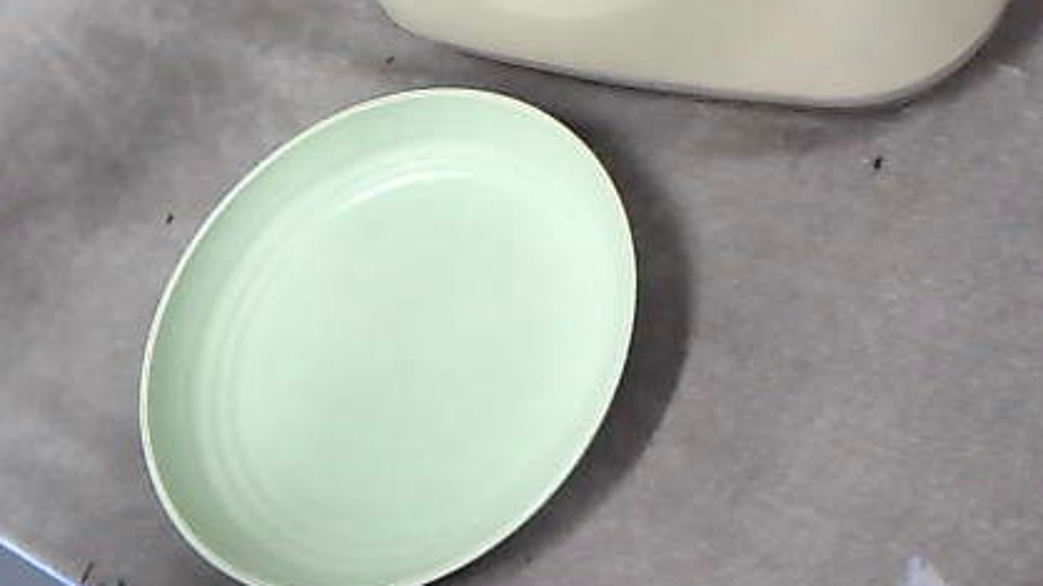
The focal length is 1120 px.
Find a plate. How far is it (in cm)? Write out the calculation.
Location: (392, 335)
Edges: (221, 569), (558, 120)
Size in the image = √((558 − 221)² + (569 − 120)²) = 561 px
True size ≈ 19.9 cm
Depth = focal length × true size ÷ size in the image = 1120 × 19.9 ÷ 561 = 39.7 cm
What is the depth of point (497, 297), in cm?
40.9
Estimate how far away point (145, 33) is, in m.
0.555
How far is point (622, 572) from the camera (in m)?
0.359
